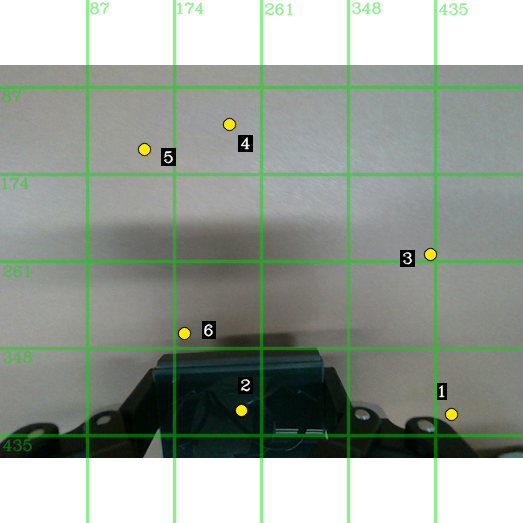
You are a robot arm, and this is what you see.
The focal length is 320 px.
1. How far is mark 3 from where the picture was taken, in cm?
The camera is 16.4 cm from mark 3.
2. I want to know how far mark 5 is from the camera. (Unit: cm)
About 15.3 cm.
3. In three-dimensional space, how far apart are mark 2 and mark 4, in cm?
It comes to 13.1 cm.
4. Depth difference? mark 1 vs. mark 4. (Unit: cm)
2.8 cm farther.
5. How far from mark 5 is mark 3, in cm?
Around 15.5 cm.
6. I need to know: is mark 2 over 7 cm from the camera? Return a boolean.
True
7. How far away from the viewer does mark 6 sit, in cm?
16.9 cm, roughly.
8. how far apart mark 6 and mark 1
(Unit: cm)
Approximately 15.8 cm.
